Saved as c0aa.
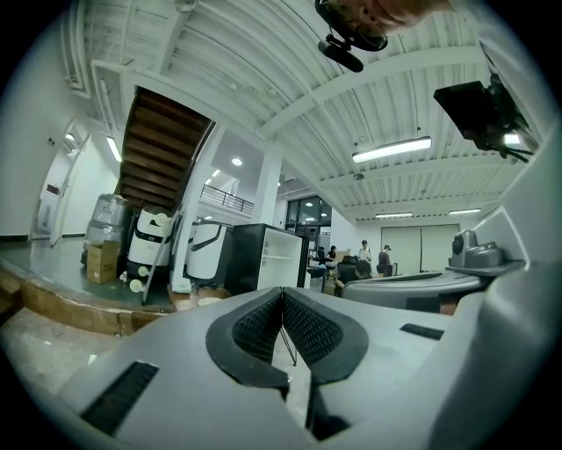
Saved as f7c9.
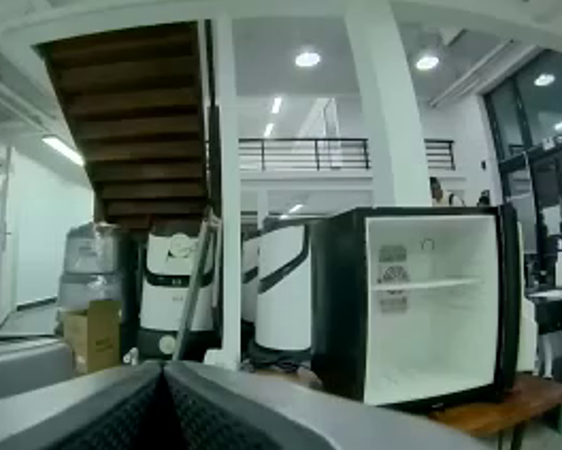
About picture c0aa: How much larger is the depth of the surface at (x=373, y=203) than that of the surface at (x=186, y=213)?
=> 3.37 m.
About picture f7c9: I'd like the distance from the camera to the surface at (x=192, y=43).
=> 2.62 m.
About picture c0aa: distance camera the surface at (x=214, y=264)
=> 1.93 m.
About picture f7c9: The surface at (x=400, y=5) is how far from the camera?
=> 2.47 m.
